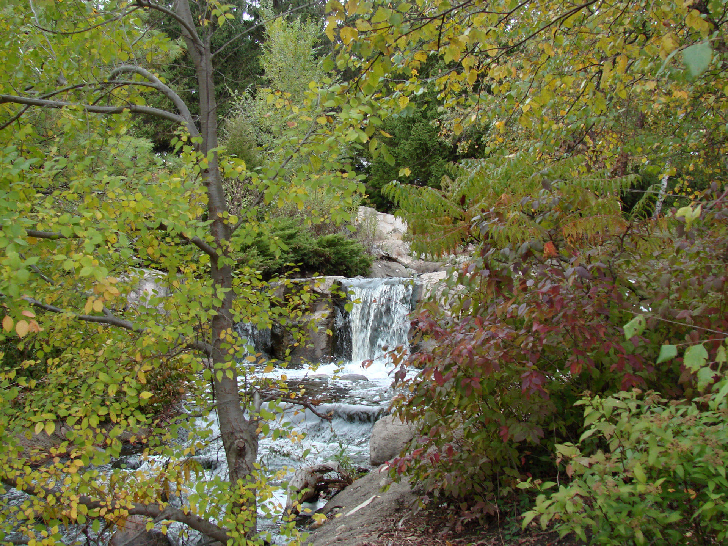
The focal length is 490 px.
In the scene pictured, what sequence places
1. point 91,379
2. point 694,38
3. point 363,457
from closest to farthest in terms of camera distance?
1. point 91,379
2. point 694,38
3. point 363,457

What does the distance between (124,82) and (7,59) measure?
59 cm

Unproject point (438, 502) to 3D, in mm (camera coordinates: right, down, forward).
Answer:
(502, 1540, 3252)

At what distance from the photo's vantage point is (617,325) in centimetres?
276

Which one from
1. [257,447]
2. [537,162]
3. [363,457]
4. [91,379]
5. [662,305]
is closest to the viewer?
[662,305]

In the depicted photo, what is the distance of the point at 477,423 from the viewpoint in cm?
298

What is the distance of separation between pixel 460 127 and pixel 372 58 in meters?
1.06

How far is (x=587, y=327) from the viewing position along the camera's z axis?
2375 mm

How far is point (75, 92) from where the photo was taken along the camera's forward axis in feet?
10.4

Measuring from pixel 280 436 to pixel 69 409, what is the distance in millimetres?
1222

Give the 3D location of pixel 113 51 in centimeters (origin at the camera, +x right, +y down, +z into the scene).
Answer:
(-137, -121, 266)

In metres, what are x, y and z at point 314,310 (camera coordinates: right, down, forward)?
(-1.28, 0.97, 12.44)

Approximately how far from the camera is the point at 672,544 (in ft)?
6.19

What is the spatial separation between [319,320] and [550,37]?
3129 mm

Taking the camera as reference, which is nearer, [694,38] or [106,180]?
[106,180]

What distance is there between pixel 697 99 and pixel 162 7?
5649mm

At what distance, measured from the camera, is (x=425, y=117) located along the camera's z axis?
2142 cm

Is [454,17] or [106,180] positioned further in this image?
[454,17]

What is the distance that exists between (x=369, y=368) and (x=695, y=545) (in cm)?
876

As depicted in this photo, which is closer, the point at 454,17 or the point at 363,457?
the point at 454,17

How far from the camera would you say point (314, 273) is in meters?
14.7

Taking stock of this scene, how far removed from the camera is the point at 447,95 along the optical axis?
4406 mm

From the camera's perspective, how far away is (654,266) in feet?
9.47
